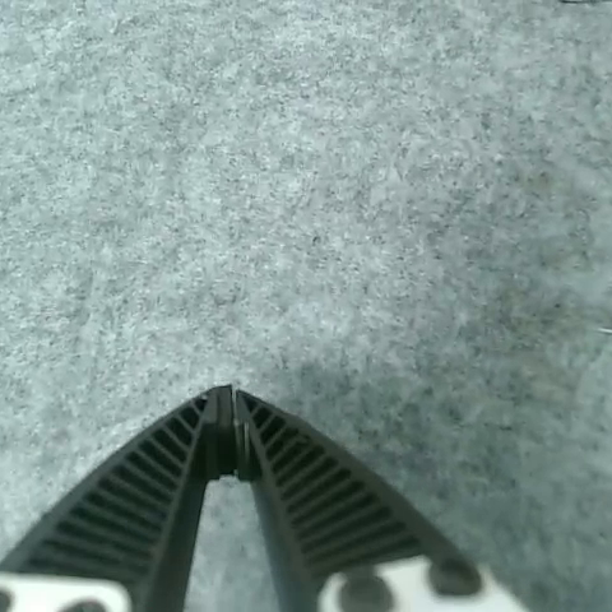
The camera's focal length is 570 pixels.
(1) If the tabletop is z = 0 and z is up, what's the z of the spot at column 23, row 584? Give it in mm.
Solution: 80
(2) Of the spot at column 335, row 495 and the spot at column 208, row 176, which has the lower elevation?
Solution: spot at column 208, row 176
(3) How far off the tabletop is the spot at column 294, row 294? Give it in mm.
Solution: 0
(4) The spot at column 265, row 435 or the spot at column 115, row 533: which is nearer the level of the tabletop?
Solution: spot at column 265, row 435
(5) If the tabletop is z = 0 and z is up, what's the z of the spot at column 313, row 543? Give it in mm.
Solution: 69
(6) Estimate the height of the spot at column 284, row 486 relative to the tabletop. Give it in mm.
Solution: 58
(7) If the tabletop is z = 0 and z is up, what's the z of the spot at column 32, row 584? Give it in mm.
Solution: 80
